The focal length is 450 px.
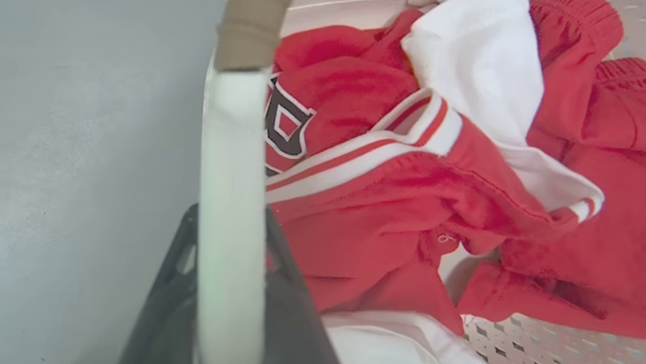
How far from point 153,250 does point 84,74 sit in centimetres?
10.8

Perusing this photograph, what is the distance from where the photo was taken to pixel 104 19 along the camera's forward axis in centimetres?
23.4

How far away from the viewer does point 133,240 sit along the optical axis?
24.9cm

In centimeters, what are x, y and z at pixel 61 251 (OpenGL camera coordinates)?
(-14.8, -4.0, -23.5)

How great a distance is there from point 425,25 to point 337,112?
57 mm

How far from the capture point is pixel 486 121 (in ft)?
0.754

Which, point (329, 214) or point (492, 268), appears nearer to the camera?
point (329, 214)

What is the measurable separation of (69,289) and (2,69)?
0.129m

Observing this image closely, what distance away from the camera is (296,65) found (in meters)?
0.235

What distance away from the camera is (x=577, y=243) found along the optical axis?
264 millimetres

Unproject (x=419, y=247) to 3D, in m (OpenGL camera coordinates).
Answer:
(0.050, -0.035, -0.250)

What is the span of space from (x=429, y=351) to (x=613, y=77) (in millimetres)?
173

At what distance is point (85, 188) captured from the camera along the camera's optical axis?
0.238 meters

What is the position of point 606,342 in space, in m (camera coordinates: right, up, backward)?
(0.166, -0.095, -0.292)

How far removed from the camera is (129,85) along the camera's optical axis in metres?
0.242

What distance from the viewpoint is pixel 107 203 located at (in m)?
0.243

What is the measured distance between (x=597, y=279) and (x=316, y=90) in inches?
7.31

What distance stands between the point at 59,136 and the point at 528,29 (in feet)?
0.804

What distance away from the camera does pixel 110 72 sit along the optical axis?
0.780ft
